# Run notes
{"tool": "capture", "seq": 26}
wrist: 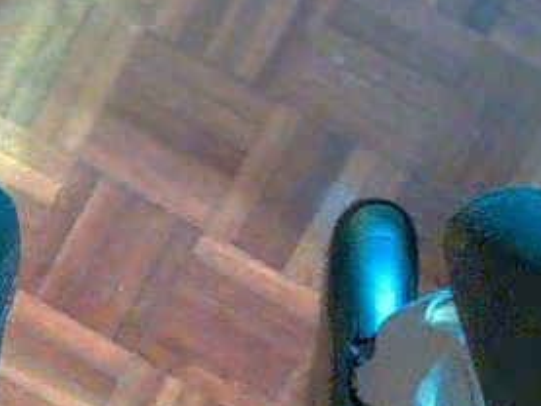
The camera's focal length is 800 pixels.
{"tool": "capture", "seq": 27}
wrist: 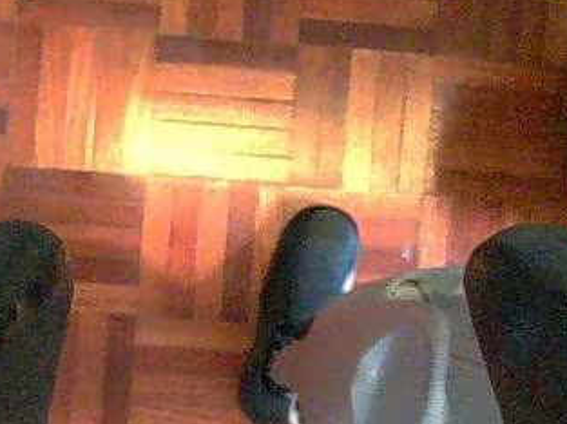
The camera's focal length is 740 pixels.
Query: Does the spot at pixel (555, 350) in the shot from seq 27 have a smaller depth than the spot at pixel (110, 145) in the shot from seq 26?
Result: yes
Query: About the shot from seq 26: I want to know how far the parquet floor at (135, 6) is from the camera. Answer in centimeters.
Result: 65.8 centimetres
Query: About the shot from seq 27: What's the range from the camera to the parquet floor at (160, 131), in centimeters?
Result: 63.0 centimetres
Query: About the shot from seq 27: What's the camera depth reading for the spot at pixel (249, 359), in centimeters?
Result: 62.5 centimetres
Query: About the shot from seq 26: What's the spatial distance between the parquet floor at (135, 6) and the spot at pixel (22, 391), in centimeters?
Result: 35.2 centimetres
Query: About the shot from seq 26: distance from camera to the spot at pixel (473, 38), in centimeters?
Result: 67.3 centimetres
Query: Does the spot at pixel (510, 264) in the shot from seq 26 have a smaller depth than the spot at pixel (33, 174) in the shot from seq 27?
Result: yes
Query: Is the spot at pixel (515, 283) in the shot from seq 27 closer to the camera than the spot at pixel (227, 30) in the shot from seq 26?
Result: yes
